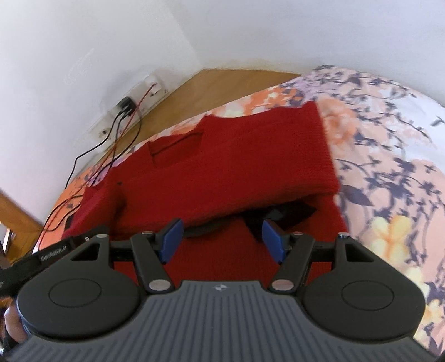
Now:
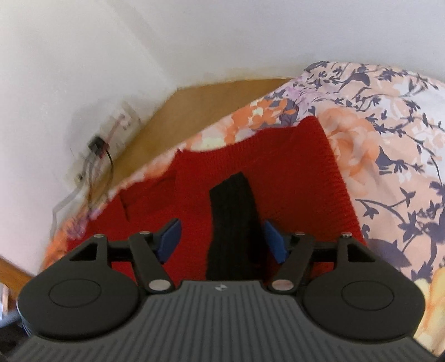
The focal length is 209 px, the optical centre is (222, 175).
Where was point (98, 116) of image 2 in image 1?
[130, 81]
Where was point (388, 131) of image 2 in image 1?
[368, 120]
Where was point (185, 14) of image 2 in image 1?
[224, 8]
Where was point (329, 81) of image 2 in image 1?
[331, 80]
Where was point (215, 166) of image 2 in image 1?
[235, 128]
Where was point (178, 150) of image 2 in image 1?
[205, 115]
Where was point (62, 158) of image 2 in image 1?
[91, 113]
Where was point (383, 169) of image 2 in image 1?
[357, 141]
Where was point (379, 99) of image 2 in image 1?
[365, 98]
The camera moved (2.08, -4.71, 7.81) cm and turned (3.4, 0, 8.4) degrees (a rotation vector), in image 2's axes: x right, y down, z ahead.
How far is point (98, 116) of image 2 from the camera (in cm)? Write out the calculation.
Same point in image 1: (130, 81)
Lens distortion: too large to triangulate
Estimated depth ~ 46.6 cm
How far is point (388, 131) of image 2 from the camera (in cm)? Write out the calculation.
Same point in image 1: (368, 120)
Lens distortion: too large to triangulate
Estimated depth ~ 15.8 cm
